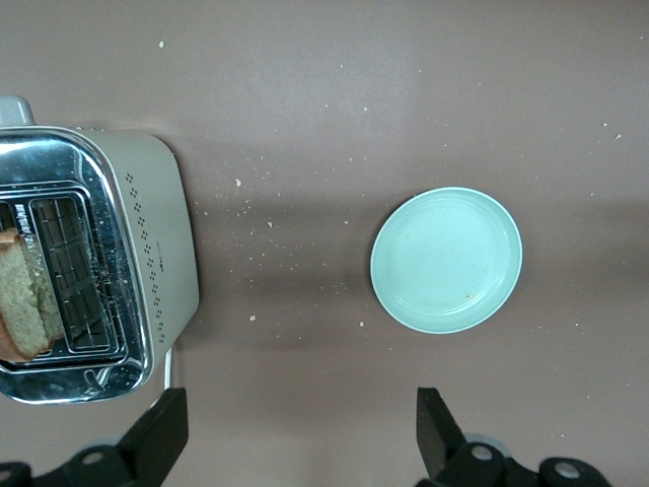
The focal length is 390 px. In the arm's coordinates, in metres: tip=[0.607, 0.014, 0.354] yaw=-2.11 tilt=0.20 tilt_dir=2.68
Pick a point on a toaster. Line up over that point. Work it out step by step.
Toaster: pixel (93, 198)
Going straight down, the gripper lands at: (315, 217)
Offset right in the image ≈ -0.174 m
Offset up in the image ≈ 0.059 m
Image right, in the arm's axes = (cos(yaw), sin(yaw)) = (cos(-2.11), sin(-2.11)) = (-0.513, -0.858)
Image up, in the arm's axes = (-sin(yaw), cos(yaw)) = (0.858, -0.513)
Move = offset right · image right + offset up · image up = -0.174 · (-0.513, -0.858) + 0.059 · (0.858, -0.513) = (0.140, 0.119) m
Goal = tip + move = (0.607, 0.014) + (0.140, 0.119) = (0.747, 0.133) m
Length of the move = √(0.140² + 0.119²) = 0.184 m
Already lined up (within 0.02 m)? 0.184 ≥ 0.02, so no
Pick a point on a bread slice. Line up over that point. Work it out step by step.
Bread slice: pixel (30, 319)
Going straight down, the gripper lands at: (315, 217)
Offset right in the image ≈ -0.235 m
Offset up in the image ≈ -0.037 m
Image right, in the arm's axes = (cos(yaw), sin(yaw)) = (cos(-2.11), sin(-2.11)) = (-0.513, -0.858)
Image up, in the arm's axes = (-sin(yaw), cos(yaw)) = (0.858, -0.513)
Move = offset right · image right + offset up · image up = -0.235 · (-0.513, -0.858) + (-0.037) · (0.858, -0.513) = (0.089, 0.221) m
Goal = tip + move = (0.607, 0.014) + (0.089, 0.221) = (0.696, 0.235) m
Length of the move = √(0.089² + 0.221²) = 0.238 m
Already lined up (within 0.02 m)? 0.238 ≥ 0.02, so no
